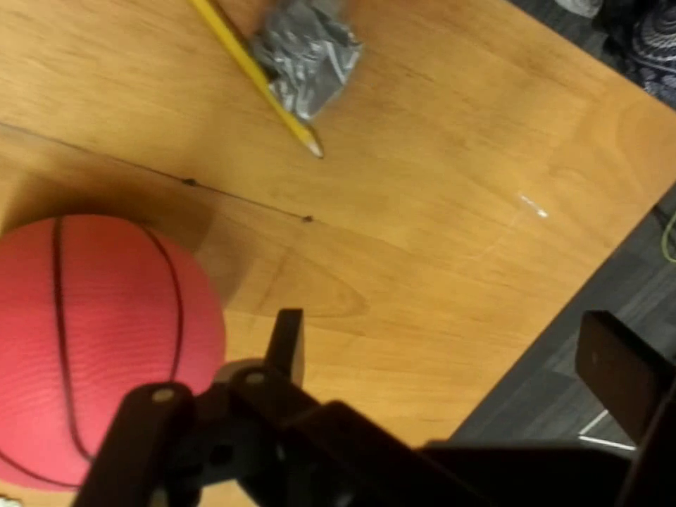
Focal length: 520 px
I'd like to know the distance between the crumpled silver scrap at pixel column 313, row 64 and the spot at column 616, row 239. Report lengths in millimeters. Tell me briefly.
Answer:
About 266 millimeters.
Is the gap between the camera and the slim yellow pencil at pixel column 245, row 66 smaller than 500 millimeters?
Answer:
yes
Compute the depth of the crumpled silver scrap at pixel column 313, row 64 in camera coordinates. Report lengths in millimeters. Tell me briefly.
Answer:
Close to 224 millimeters.
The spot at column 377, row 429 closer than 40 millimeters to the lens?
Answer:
no
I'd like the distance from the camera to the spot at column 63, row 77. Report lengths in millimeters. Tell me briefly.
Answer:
It's 225 millimeters away.
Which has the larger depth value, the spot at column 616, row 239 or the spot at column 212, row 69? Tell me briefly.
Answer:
The spot at column 616, row 239 is further away.
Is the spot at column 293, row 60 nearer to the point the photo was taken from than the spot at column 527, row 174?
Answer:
yes
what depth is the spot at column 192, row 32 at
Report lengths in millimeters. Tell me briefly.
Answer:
About 227 millimeters.
